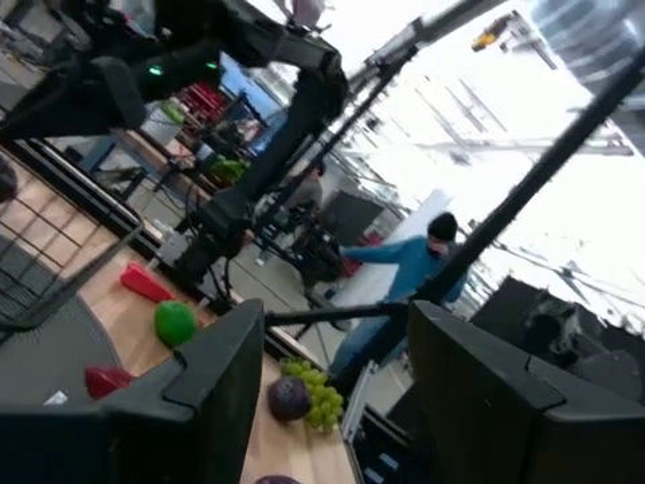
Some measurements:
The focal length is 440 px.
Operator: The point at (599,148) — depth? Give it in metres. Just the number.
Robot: 3.338
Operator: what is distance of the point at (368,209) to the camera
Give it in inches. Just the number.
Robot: 168.6
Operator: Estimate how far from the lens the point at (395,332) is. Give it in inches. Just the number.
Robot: 31.4
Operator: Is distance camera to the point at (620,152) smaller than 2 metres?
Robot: No.
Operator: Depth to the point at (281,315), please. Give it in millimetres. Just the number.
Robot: 764
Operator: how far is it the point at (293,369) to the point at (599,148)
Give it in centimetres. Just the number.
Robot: 350.8
